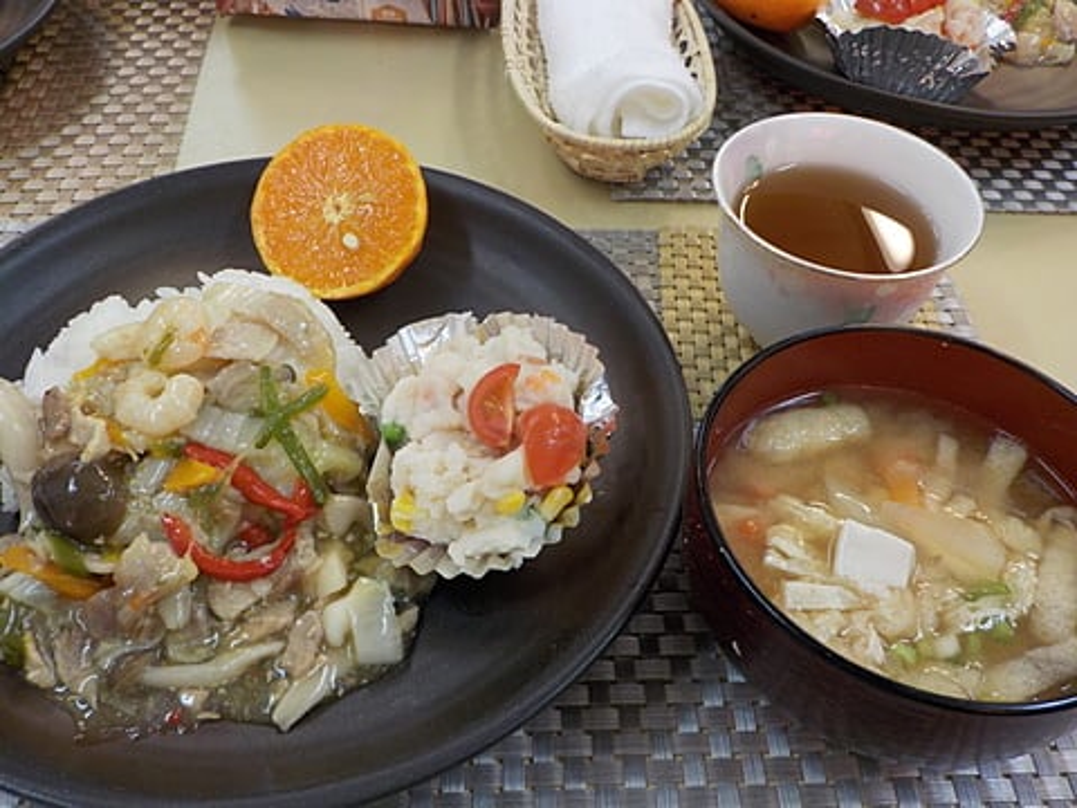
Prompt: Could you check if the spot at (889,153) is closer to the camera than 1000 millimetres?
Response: yes

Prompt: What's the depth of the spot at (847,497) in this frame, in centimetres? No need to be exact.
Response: Somewhere near 45 centimetres.

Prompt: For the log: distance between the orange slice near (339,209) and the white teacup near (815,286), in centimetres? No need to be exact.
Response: Approximately 17 centimetres.

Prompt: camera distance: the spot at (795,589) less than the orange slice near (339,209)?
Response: yes

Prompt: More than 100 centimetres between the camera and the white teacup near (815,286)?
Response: no

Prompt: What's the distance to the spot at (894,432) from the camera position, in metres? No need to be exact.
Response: Depth: 0.46 metres.

